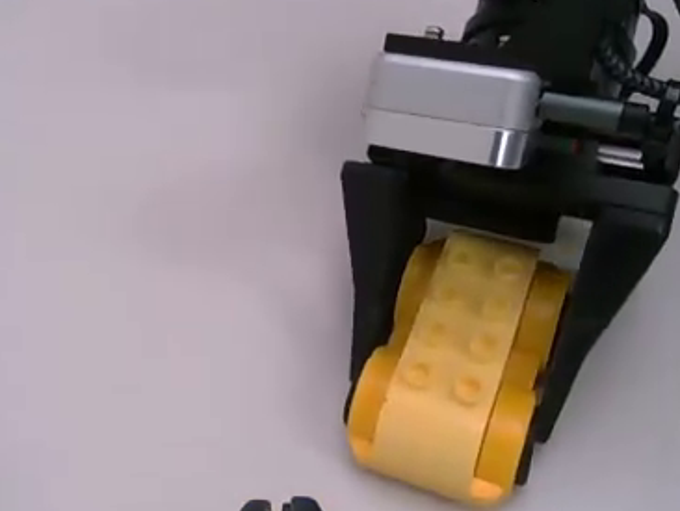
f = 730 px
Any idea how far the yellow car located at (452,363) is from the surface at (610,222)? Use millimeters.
64 mm.
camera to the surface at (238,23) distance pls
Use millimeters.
432 mm.
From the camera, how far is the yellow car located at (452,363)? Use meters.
0.235 m.
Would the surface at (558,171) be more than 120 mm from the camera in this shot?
Yes.
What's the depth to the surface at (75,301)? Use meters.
0.315 m.
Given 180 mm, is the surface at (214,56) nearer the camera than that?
No.
